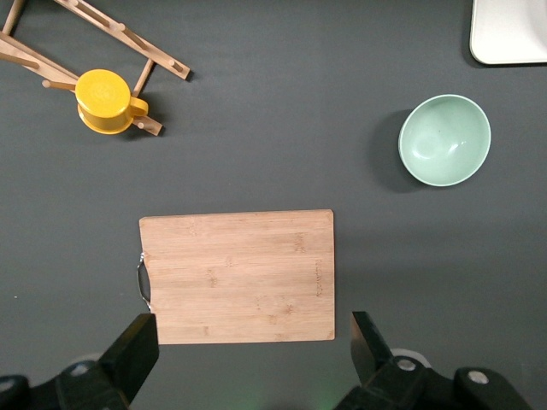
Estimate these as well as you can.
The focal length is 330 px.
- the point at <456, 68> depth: 52.3 cm
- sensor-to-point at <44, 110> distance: 55.0 cm
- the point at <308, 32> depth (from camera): 51.9 cm
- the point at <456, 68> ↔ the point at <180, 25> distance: 44.4 cm
